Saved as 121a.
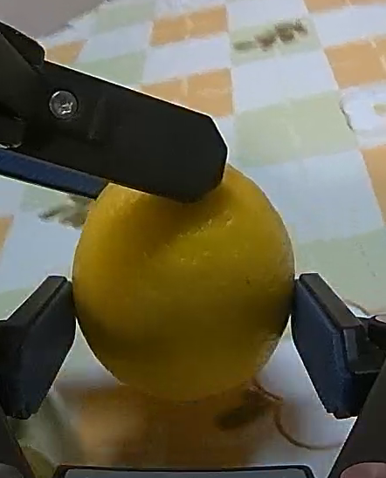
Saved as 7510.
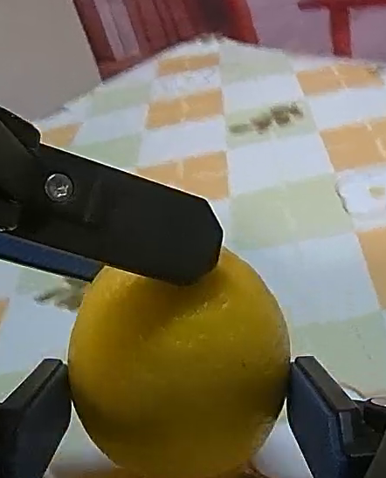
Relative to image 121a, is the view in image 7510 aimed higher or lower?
higher

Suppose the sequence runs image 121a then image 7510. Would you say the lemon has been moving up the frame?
no

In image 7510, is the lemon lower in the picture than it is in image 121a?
yes

